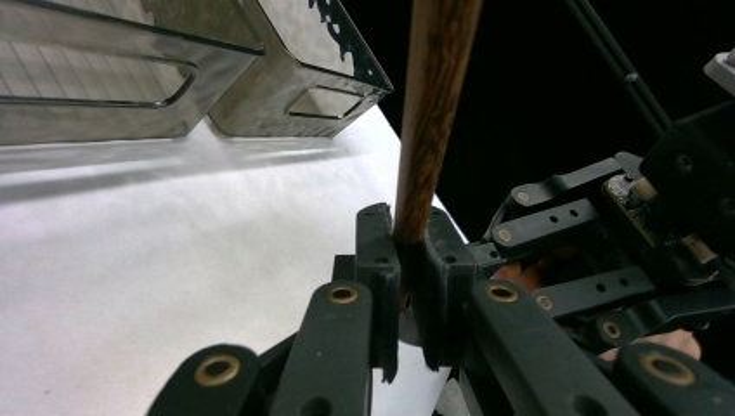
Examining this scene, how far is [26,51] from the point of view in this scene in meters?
0.174

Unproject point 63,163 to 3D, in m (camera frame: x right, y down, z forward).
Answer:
(-0.133, -0.019, 0.164)

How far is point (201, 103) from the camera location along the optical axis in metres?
0.199

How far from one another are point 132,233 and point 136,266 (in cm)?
1.7

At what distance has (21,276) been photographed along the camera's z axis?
13.4 centimetres

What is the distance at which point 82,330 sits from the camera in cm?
13.9

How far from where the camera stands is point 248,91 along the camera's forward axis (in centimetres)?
22.6

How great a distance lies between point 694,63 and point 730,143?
0.975 meters

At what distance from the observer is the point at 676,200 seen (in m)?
0.138

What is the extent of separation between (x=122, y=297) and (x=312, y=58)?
291 mm

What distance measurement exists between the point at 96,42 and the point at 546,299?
0.173 m

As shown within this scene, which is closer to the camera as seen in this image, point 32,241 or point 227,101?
point 32,241

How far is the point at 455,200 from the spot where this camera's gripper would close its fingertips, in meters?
1.018

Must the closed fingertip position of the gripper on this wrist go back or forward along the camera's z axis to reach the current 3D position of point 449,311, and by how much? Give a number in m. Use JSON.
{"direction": "back", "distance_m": 0.035}

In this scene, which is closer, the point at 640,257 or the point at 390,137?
the point at 640,257

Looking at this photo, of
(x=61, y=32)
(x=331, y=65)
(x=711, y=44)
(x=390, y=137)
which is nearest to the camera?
(x=61, y=32)

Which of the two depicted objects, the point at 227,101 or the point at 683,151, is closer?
the point at 683,151

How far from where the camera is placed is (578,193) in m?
0.151

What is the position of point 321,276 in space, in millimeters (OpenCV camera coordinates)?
(-30, 47, 255)

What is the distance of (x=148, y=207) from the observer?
0.606 feet

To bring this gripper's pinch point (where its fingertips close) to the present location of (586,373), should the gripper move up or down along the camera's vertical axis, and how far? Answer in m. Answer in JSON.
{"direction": "down", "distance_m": 0.016}

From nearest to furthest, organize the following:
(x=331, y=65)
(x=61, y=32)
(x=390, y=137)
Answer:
1. (x=61, y=32)
2. (x=331, y=65)
3. (x=390, y=137)

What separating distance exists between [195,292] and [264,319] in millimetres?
40

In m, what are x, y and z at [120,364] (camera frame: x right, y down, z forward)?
(-0.094, 0.060, 0.142)

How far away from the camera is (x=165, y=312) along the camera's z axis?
0.541 ft

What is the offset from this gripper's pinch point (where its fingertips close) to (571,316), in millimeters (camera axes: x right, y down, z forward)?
(56, 29, 8)

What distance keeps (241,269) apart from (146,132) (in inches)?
3.47
